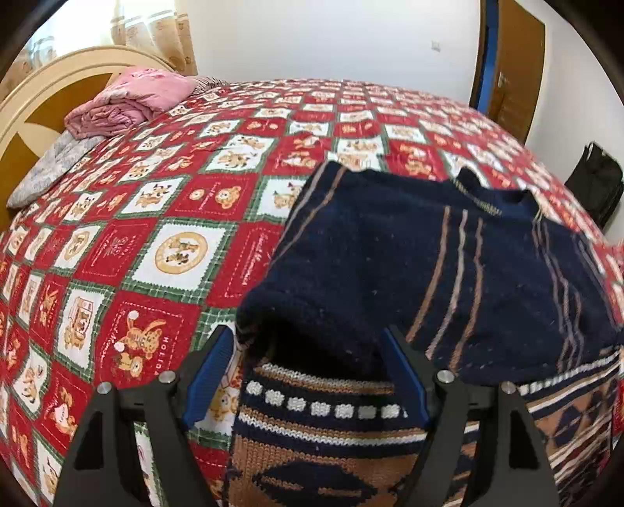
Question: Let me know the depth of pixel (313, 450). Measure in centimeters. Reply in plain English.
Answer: From the look of it, pixel (313, 450) is 9.0 centimetres from the camera.

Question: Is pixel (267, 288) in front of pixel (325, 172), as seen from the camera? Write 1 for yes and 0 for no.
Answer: 1

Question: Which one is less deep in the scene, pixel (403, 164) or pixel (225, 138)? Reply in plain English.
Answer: Of the two, pixel (403, 164) and pixel (225, 138), the one nearest the camera is pixel (403, 164).

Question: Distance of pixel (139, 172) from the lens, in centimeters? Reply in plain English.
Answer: From the lens, pixel (139, 172) is about 28.7 centimetres away.

